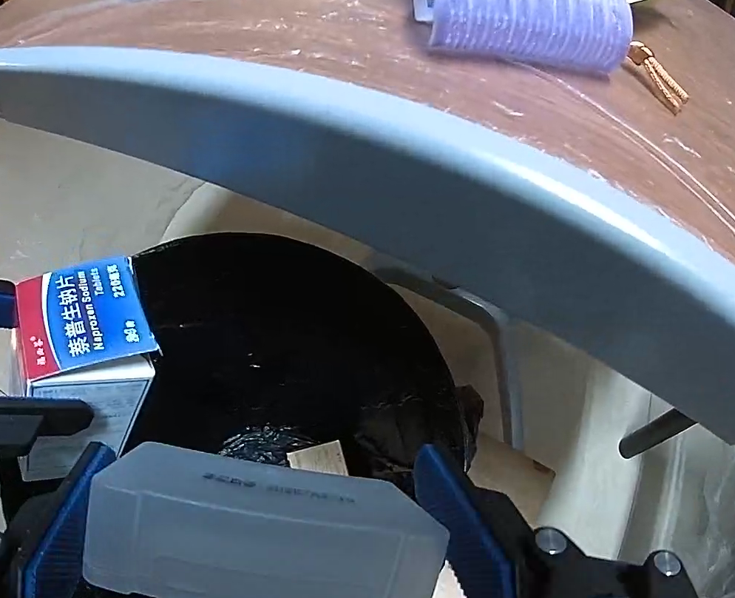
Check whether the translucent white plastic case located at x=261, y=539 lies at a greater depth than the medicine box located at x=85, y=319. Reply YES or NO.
NO
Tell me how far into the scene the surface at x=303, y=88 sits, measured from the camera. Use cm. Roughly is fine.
9 cm
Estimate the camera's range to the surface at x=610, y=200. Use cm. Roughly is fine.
7 cm
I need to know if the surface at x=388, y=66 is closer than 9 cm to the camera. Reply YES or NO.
NO
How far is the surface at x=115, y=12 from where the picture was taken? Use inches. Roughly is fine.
7 in
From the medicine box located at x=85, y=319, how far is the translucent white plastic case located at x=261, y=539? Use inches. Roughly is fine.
4 in
